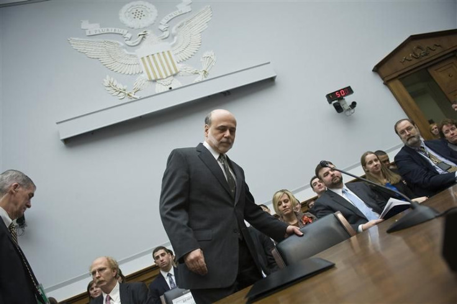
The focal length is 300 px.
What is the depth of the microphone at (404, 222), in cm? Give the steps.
Edge pixels: (319, 161), (432, 219)
Real size across the view ~ 38.4 cm
Size in pixels = sqrt((432 - 319)**2 + (219 - 161)**2) = 127 px
Depth = focal length * real size / size in pixels = 300 * 38.4 / 127 = 90.7 cm
